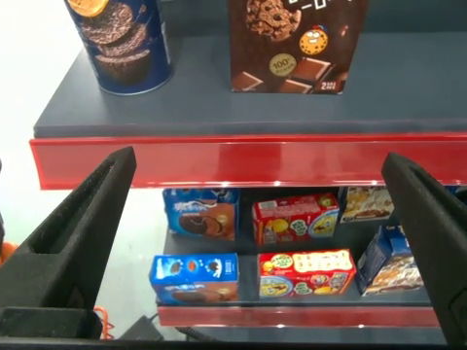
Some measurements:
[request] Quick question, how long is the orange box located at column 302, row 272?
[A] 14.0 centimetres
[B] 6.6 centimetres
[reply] [A] 14.0 centimetres
